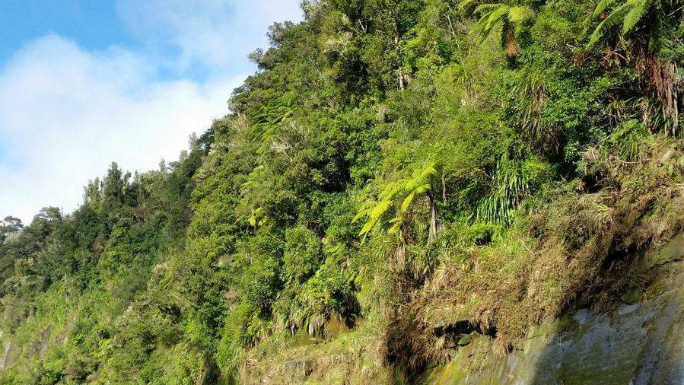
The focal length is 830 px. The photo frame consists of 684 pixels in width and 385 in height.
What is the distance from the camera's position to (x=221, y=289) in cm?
3683

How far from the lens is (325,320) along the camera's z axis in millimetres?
28035

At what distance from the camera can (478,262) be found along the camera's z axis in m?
19.3

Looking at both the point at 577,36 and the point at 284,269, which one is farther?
the point at 284,269

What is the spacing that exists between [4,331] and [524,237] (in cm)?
6762

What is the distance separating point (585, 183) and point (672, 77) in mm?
2920

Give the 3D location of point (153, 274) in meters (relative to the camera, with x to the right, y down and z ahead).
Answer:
(-11.54, 5.02, 50.75)

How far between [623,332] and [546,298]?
244cm

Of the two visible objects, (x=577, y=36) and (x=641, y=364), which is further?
(x=577, y=36)

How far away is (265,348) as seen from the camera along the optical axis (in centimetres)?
3066

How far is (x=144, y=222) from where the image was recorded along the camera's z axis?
197 ft

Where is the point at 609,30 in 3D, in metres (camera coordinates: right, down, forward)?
(5.80, -3.50, 18.17)

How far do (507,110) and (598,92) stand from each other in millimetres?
2902

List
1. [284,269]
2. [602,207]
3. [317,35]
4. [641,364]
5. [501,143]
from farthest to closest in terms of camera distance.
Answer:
1. [317,35]
2. [284,269]
3. [501,143]
4. [602,207]
5. [641,364]

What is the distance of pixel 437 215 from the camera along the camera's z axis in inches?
908

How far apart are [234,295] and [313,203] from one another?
23.3 feet

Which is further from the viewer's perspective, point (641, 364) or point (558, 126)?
point (558, 126)

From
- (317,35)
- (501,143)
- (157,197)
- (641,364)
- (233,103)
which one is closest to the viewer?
(641,364)

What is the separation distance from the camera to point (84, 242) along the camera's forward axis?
67.5 meters

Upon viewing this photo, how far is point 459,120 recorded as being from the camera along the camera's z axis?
22642 mm

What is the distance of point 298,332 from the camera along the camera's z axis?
96.5 feet

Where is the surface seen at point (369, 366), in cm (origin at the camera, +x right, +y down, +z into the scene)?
(77, 489, 2310)

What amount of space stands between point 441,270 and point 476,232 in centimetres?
128
